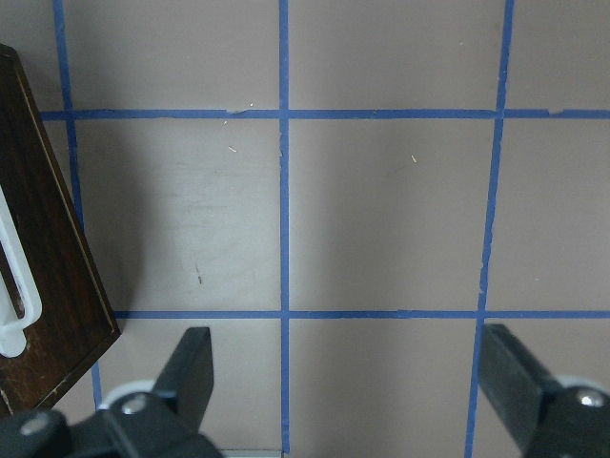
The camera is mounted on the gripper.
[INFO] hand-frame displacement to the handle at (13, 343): left by 26.0cm, down by 9.7cm, forward by 18.3cm
